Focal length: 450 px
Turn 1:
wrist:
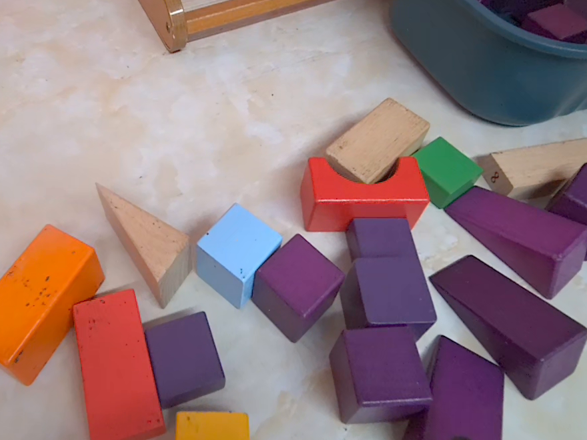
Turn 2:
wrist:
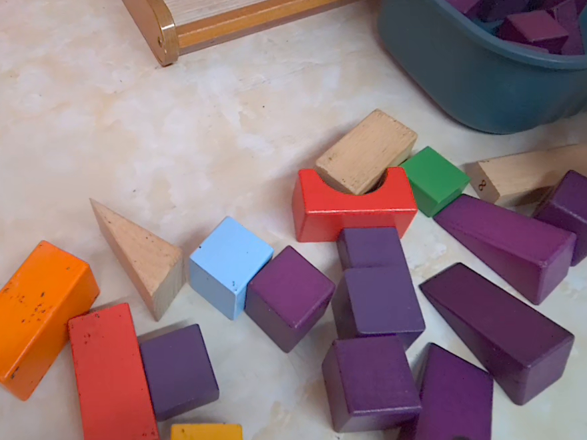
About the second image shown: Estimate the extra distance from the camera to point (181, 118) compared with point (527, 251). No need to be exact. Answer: around 2 inches
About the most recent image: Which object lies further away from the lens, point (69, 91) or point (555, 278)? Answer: point (69, 91)
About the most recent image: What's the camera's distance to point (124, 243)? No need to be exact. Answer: around 8 inches
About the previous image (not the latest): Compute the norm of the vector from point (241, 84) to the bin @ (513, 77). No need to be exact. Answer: around 6 inches
